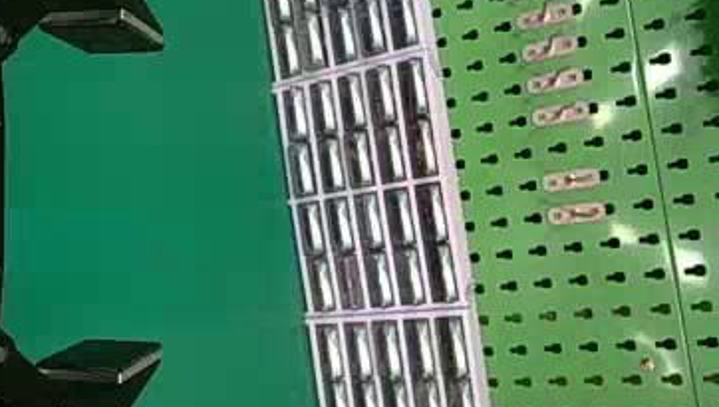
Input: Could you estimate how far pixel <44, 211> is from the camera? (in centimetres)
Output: 29.8 cm
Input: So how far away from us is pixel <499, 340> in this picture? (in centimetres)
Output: 67.3 cm
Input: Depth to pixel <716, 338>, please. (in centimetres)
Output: 58.6 cm
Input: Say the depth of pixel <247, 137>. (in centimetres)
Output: 53.9 cm
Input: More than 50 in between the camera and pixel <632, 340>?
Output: no
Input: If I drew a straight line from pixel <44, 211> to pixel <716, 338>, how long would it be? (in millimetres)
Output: 791 mm
